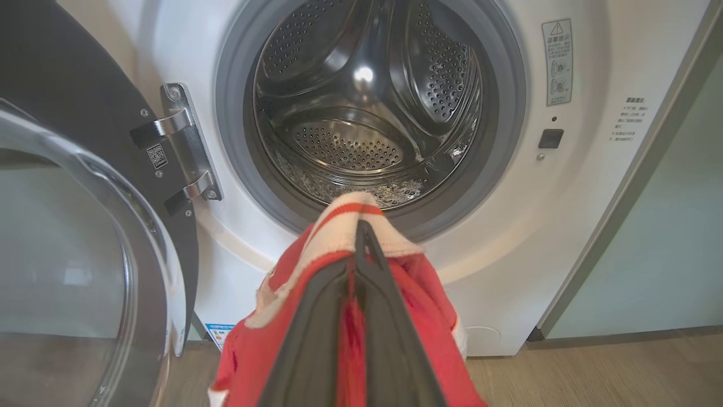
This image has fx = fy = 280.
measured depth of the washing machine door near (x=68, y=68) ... 7.2 in
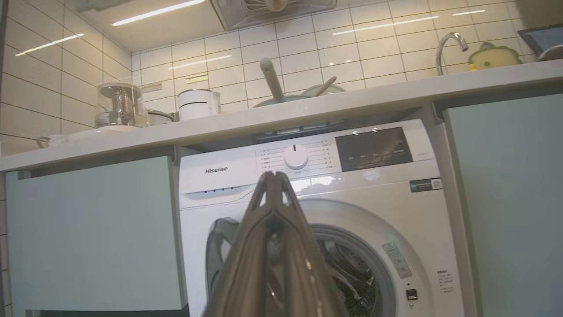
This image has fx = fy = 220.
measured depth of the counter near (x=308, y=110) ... 18.3 in
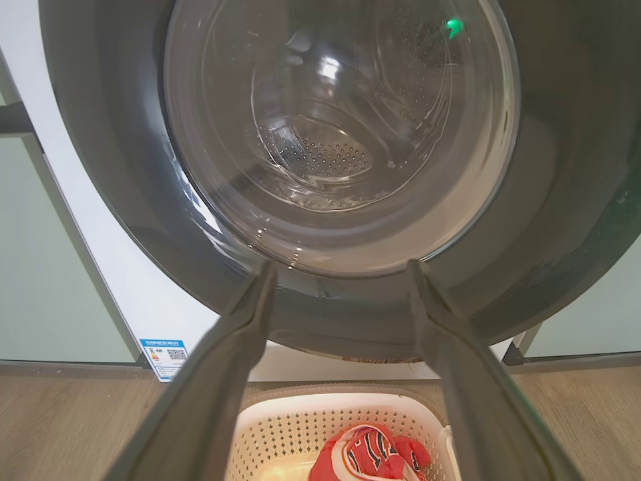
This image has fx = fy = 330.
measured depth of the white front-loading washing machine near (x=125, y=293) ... 19.2 in
